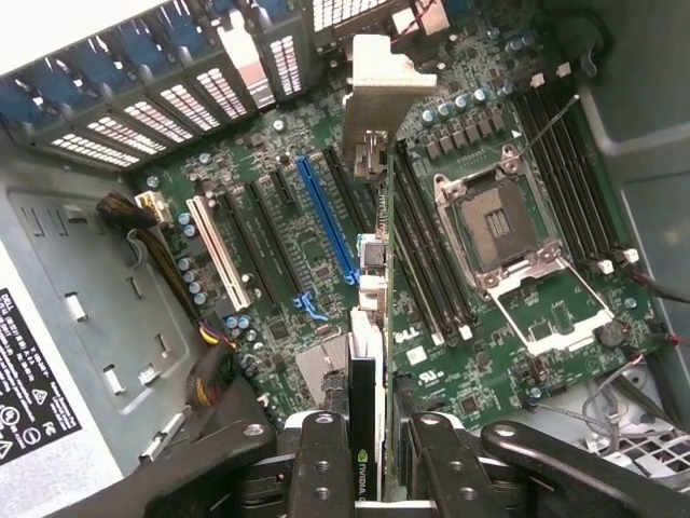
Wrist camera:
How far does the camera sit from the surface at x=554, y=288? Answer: 32.5 centimeters.
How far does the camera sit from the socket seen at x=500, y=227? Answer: 31.8 centimeters.
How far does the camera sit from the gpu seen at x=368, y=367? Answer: 13.6 centimeters.
